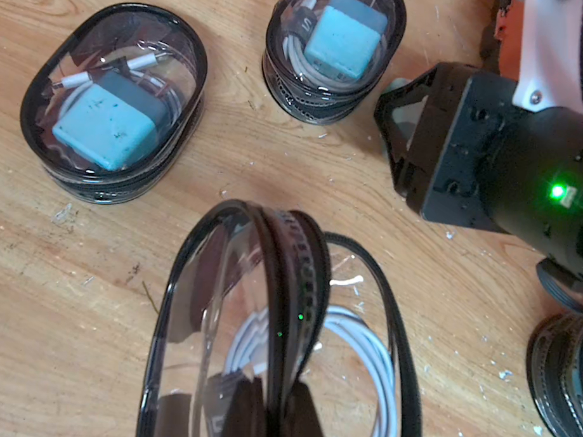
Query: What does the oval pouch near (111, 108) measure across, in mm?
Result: Approx. 105 millimetres
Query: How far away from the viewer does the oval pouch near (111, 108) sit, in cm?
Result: Approx. 22 centimetres
